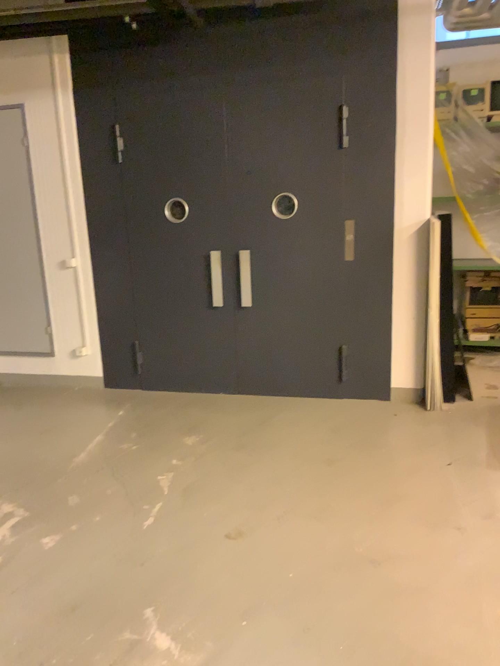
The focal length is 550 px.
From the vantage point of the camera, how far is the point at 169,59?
166 inches

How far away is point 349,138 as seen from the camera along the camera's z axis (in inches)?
158

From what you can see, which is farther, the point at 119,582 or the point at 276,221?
the point at 276,221

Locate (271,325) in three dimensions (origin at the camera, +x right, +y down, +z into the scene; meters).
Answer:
(0.18, 0.00, 4.48)

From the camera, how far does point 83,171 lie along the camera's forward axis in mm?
4562

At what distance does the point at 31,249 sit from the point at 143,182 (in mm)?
1162

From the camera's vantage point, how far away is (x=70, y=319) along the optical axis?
4941mm

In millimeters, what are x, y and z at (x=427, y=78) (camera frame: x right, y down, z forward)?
(1230, -1712, 3828)

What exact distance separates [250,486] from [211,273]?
1914mm

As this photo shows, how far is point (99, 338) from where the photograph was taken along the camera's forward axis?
4836 millimetres

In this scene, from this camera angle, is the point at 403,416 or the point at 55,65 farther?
the point at 55,65

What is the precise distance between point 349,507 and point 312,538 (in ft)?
1.13

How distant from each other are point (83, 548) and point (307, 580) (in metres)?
1.06

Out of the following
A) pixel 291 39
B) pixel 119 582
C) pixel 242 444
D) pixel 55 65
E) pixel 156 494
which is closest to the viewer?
pixel 119 582

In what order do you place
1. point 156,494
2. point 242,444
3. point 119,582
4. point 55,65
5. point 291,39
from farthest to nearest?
1. point 55,65
2. point 291,39
3. point 242,444
4. point 156,494
5. point 119,582

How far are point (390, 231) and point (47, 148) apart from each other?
2873 millimetres

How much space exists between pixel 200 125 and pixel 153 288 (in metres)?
1.37

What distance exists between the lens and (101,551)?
8.44ft

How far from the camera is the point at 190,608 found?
2.18m

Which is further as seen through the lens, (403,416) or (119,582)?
(403,416)

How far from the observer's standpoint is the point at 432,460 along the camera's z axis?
3.32 meters

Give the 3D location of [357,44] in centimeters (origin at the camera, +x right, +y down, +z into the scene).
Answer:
(76, -198, 389)

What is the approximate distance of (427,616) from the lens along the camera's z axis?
6.87 feet
